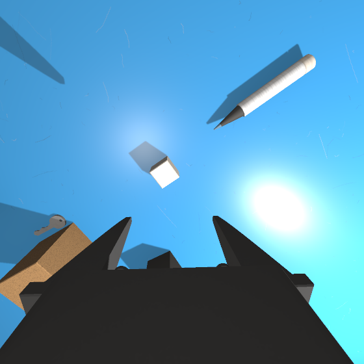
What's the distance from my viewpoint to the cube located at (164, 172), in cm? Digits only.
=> 21.5
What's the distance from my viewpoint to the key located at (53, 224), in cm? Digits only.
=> 25.5
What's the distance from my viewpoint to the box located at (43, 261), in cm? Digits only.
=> 19.5
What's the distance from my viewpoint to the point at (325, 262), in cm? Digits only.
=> 31.1
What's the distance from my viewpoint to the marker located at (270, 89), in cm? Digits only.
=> 19.9
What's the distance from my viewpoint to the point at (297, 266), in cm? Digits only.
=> 31.0
